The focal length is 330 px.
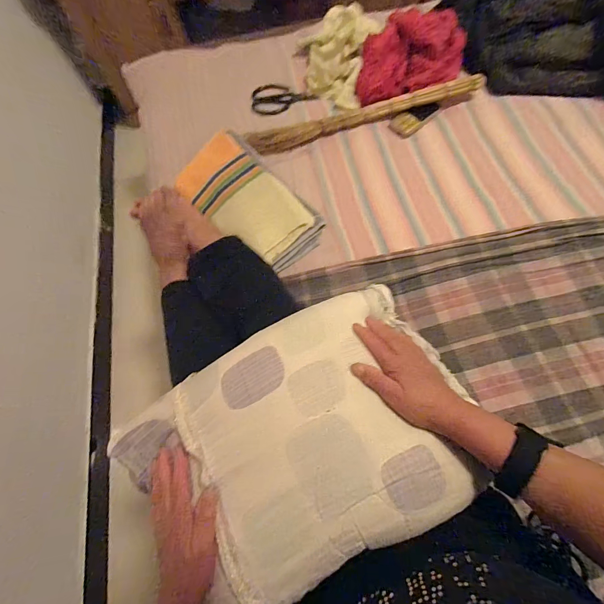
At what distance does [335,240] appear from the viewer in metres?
0.683

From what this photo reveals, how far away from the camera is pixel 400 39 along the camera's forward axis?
76.9cm

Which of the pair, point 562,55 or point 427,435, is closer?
point 427,435

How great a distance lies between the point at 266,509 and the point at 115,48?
169.3 cm

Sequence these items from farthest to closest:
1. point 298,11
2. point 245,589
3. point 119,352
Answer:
point 298,11, point 119,352, point 245,589

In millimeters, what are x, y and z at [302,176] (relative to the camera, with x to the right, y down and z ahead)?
(1, -278, 738)

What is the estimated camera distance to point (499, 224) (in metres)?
0.646

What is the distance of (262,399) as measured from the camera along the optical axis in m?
0.394

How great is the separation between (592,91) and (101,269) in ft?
5.031

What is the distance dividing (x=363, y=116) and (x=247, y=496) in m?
0.775

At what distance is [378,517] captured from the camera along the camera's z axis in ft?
1.148

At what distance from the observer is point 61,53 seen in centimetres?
127.7

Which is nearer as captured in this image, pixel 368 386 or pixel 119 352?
pixel 368 386

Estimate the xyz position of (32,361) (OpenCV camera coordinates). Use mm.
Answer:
(-682, 150, 847)

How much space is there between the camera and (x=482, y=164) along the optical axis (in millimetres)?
724

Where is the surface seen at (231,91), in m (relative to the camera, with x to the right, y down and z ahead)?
(-0.185, -0.549, 0.871)

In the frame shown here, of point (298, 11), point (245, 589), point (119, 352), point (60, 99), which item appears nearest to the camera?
point (245, 589)

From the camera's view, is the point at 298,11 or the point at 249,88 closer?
the point at 249,88

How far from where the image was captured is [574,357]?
54.7cm

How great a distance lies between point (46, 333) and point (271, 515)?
0.862 metres

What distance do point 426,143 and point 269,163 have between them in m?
0.357

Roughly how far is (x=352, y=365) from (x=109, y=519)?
933mm

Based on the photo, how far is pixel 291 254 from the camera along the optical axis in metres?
0.666
